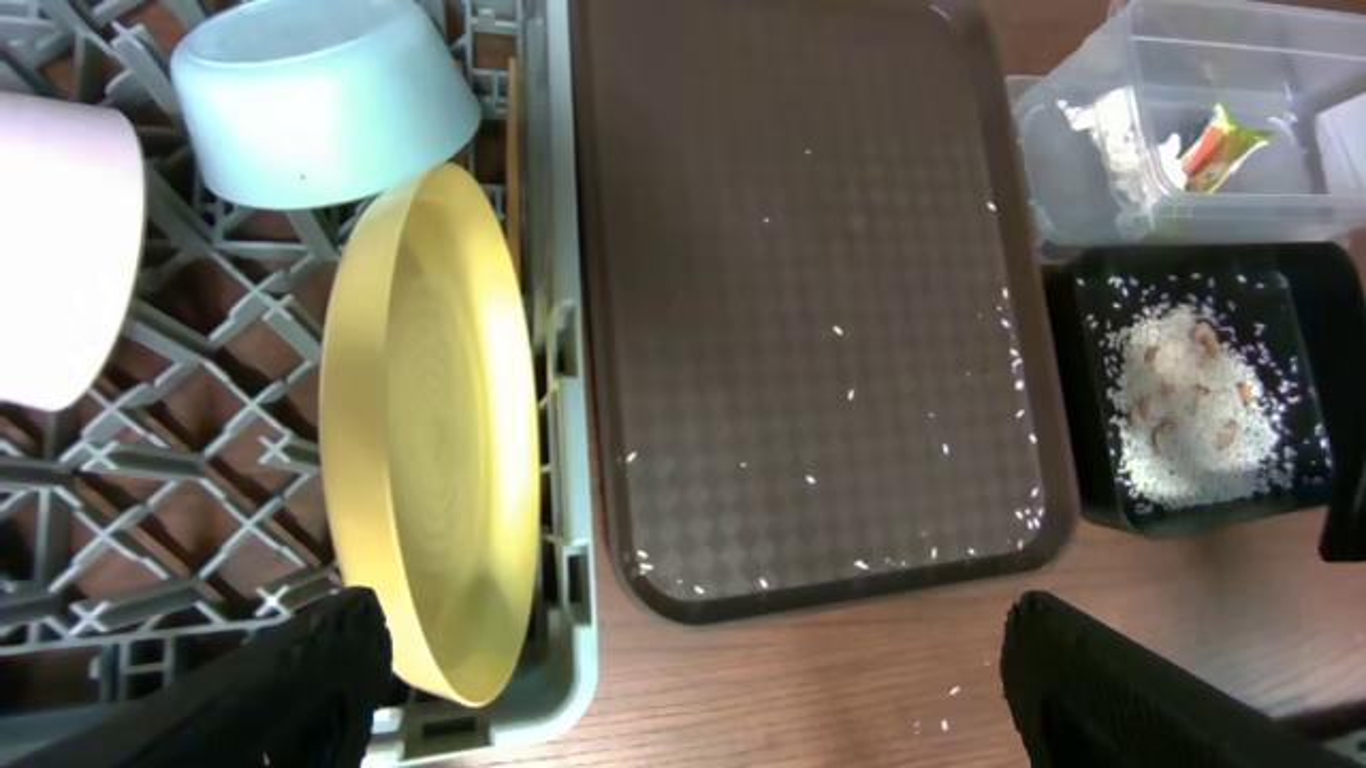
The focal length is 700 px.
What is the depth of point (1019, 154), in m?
0.474
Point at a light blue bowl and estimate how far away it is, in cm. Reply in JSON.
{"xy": [319, 97], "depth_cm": 25.0}
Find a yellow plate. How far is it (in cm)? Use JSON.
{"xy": [440, 427], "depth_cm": 26.5}
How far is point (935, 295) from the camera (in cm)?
44.5
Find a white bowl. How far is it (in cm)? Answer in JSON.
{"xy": [56, 235], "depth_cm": 22.5}
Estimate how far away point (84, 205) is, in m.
0.229
